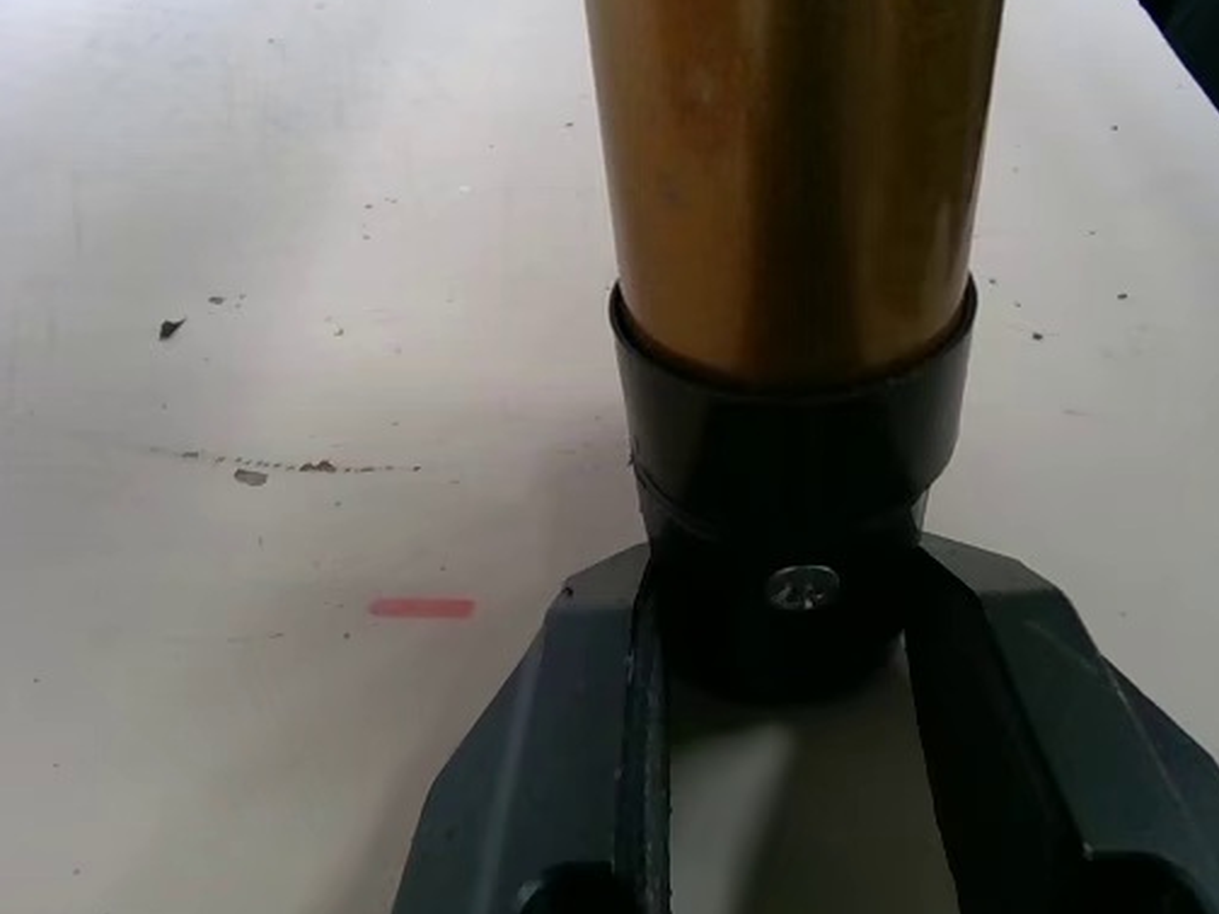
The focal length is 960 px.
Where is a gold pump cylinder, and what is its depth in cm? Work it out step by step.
Location: (753, 243)
Opposite edges: (603, 141), (980, 141)
Size in pixels = 980 - 603 = 377 px
Real size ≈ 2.5 cm
Depth = focal length * real size / size in pixels = 960 * 2.5 / 377 = 6.4 cm
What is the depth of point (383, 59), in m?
0.199
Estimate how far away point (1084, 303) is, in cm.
14.9
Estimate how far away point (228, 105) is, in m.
0.185
